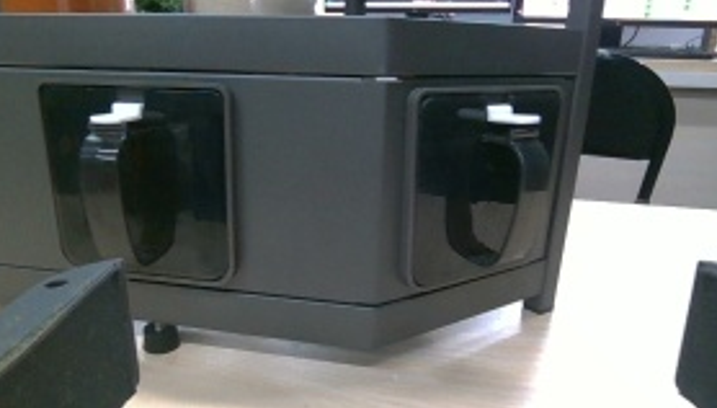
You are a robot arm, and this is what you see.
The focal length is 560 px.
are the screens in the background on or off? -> on
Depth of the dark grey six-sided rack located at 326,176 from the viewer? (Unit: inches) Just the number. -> 9.0
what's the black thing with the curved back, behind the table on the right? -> a chair
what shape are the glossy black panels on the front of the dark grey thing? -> they're roughly square with rounded corners.
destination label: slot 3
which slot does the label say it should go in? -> slot 3
